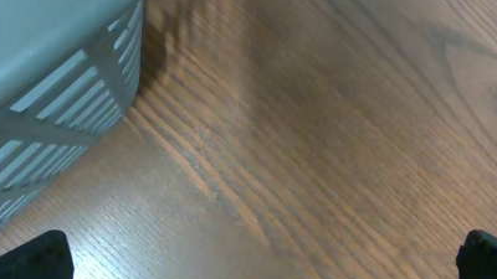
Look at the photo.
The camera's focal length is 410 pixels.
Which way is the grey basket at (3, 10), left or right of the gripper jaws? left
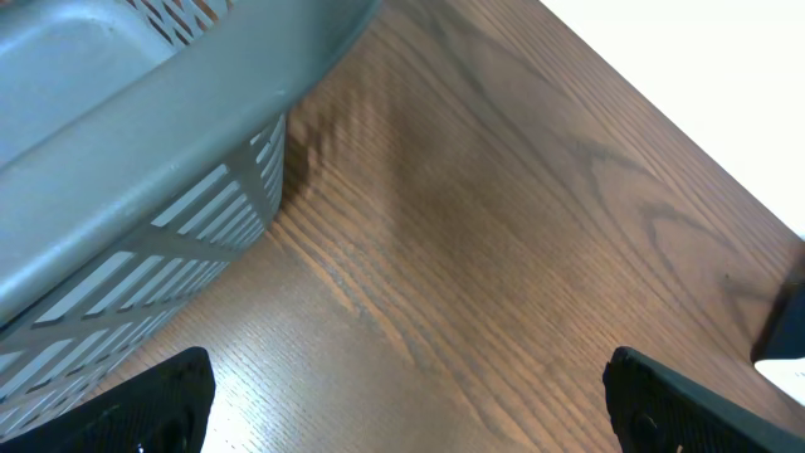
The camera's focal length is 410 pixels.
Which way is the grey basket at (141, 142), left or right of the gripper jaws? left
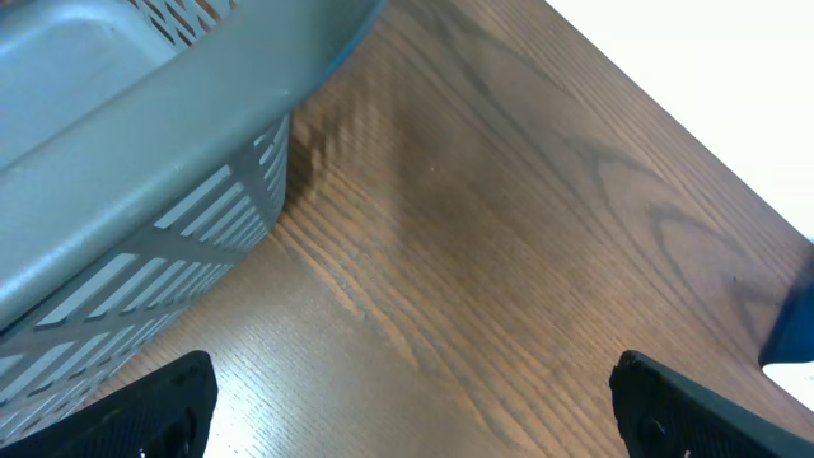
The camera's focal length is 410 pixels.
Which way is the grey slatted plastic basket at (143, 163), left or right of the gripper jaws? left
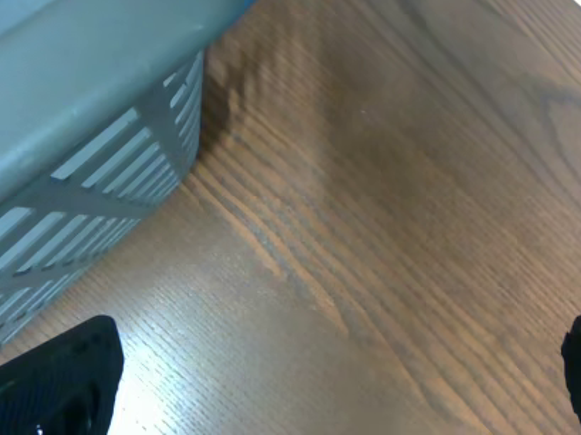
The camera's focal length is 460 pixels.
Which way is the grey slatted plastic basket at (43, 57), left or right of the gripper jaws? left
